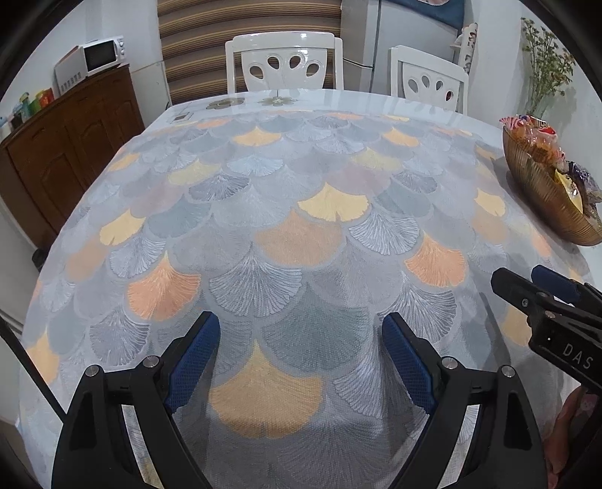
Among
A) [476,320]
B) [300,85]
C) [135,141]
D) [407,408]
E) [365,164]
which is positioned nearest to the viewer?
[407,408]

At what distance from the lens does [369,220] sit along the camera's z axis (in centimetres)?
17.1

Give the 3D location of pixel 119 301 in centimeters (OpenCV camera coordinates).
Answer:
(-12.5, 3.5, 12.2)

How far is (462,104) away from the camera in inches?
22.97

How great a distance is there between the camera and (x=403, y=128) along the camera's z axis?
0.954 feet

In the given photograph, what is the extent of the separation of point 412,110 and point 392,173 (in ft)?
1.18

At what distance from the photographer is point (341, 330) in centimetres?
11.9

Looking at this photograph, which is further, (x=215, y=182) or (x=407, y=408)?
(x=215, y=182)

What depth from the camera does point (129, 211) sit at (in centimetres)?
17.6

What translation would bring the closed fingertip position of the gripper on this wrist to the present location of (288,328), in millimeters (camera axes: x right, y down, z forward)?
(-5, 7, -11)

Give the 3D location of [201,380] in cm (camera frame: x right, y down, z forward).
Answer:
(-5.1, 6.7, 9.9)

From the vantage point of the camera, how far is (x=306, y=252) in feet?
0.49

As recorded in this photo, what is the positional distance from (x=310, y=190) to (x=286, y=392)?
0.505 ft

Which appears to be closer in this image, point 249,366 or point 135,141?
point 249,366

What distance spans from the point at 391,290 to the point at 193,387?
0.395 ft

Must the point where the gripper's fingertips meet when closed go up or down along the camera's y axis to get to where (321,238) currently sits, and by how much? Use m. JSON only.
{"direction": "up", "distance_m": 0.044}

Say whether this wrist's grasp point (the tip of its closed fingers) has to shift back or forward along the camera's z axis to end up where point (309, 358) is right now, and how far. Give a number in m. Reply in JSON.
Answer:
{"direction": "back", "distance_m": 0.021}

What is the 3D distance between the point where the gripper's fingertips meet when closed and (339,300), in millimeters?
25

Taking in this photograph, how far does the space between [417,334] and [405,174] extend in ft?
0.55

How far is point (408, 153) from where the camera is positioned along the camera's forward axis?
0.800 ft

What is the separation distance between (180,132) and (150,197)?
0.512 ft

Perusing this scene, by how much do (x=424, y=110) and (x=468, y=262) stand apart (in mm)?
491

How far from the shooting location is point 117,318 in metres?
0.11

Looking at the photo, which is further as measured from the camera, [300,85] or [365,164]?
[300,85]

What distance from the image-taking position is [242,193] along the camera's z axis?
0.612ft

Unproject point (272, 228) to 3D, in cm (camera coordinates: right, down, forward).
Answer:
(-1.9, -1.7, 16.3)

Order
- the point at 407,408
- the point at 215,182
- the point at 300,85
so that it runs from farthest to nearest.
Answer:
the point at 300,85
the point at 215,182
the point at 407,408
